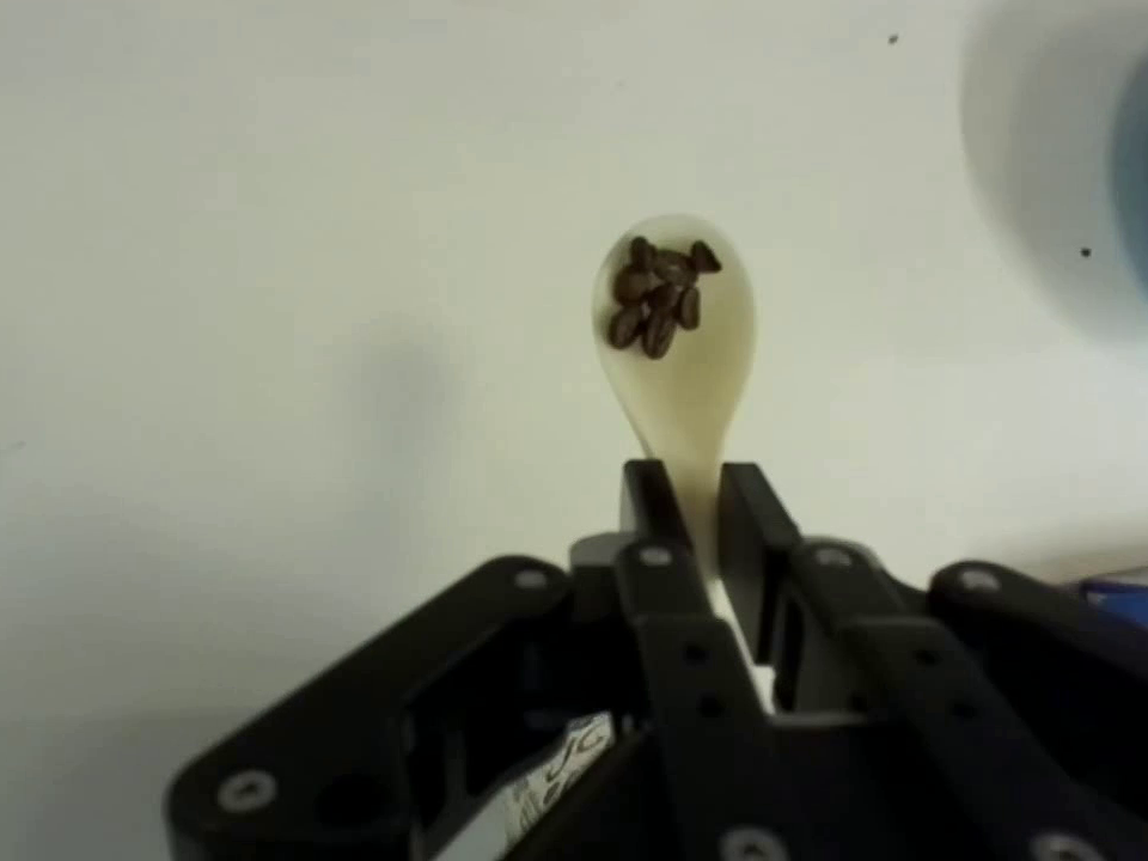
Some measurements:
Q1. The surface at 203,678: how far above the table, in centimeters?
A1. Its height is 0.0 cm.

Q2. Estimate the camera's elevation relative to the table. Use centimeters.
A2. It's 31.4 cm up.

